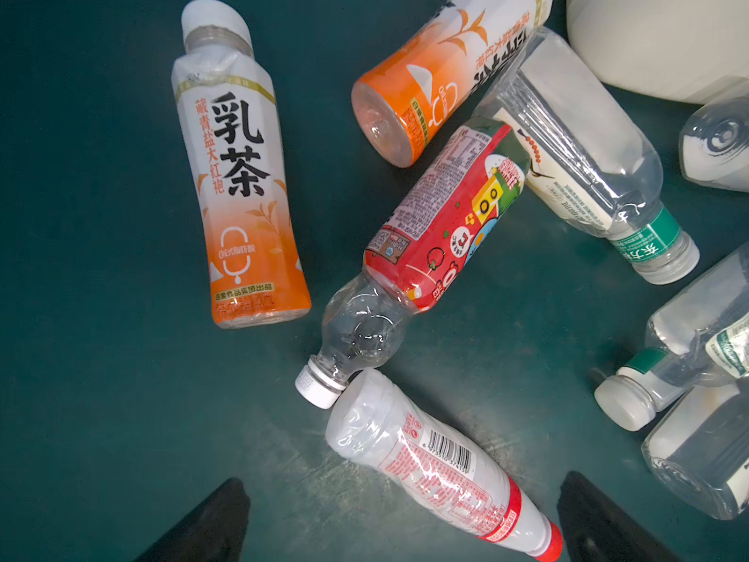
Horizontal and vertical move so the jaws point at the orange milk-tea bottle at (223, 88)? -> Left by 0.100 meters, up by 0.111 meters.
How far away from the viewer does the orange milk-tea bottle at (223, 88) sit? -> Roughly 0.183 meters.
